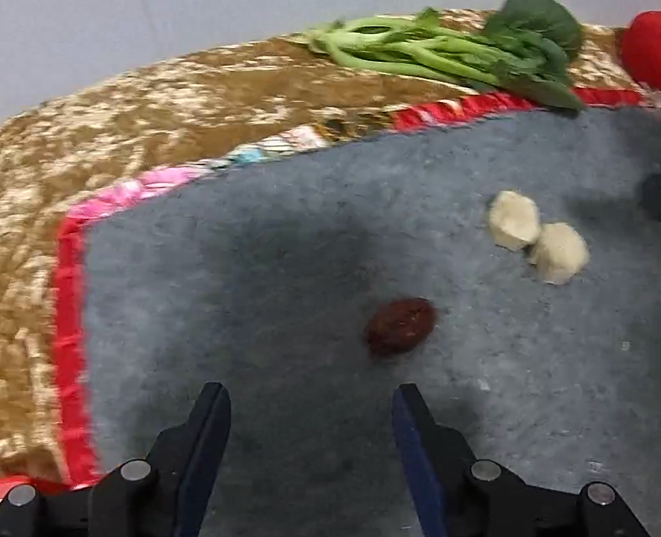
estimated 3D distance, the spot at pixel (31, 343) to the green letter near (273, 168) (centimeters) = no green letter in this image
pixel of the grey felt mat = (612, 402)
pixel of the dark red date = (400, 325)
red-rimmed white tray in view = false
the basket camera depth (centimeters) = not in this picture
